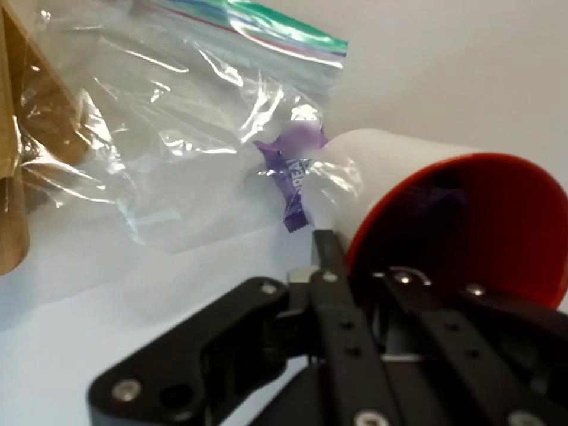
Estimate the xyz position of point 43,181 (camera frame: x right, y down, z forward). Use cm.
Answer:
(-15.4, -2.0, 26.9)

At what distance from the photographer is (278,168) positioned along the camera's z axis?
27.3 cm

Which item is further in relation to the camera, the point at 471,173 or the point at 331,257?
the point at 471,173

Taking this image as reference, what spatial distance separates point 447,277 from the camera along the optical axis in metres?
0.218

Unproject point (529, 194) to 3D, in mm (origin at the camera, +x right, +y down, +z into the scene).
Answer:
(95, -7, 175)

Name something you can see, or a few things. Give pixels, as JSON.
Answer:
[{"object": "clear bag", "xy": [173, 89]}]

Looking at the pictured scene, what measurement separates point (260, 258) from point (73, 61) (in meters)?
0.168

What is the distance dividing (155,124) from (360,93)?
0.127 metres

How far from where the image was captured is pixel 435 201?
0.225 meters

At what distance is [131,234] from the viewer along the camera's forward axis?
0.920 feet

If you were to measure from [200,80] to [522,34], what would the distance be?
0.635ft

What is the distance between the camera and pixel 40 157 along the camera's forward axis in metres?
0.261

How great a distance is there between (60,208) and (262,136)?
0.462ft

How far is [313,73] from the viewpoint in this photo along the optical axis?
0.263 m

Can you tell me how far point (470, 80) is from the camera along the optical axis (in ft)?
0.893

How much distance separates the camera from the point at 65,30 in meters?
0.252

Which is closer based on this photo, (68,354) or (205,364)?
(205,364)
